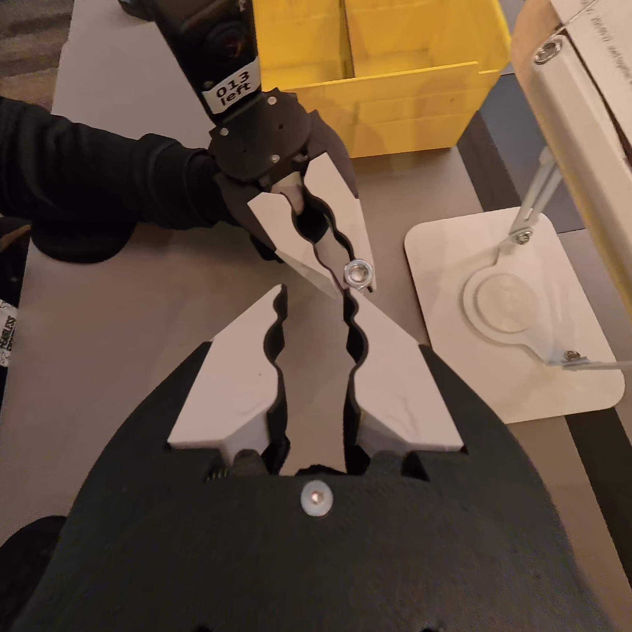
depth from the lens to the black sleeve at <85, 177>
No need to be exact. It's about 11 in away.
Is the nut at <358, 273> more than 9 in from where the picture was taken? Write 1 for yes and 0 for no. 0
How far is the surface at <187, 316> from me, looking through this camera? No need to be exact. 12 in, roughly.
